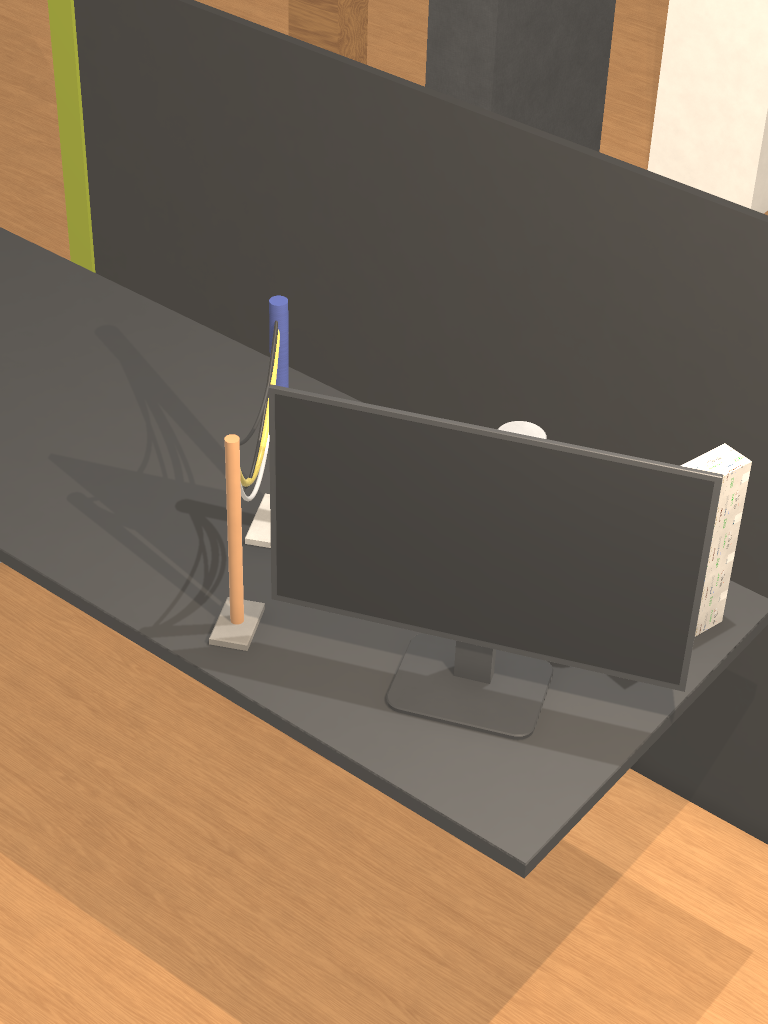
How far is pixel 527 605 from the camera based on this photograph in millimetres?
2627

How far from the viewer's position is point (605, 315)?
3.274 m

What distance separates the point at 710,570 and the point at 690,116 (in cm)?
299.6

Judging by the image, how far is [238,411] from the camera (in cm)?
328.5

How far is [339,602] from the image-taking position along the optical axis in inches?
107.49

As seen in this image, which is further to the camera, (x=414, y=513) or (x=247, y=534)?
(x=247, y=534)

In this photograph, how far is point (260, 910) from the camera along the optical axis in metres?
3.511

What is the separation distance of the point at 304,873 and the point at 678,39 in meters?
2.893

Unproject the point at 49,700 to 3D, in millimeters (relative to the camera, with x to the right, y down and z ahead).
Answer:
(-698, 393, 3928)

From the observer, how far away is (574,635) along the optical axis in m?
2.635

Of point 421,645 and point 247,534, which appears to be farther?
point 247,534

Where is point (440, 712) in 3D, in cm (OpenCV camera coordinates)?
(8.1, 28.8, 270.5)

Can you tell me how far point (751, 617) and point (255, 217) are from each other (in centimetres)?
138.2

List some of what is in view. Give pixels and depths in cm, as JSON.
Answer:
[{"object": "monitor", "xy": [487, 553], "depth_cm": 259.2}]

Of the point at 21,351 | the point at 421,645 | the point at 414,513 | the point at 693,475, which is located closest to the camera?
the point at 693,475

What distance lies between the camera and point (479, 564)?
2608 mm

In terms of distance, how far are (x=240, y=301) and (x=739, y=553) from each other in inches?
46.65

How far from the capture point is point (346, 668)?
2.786 metres
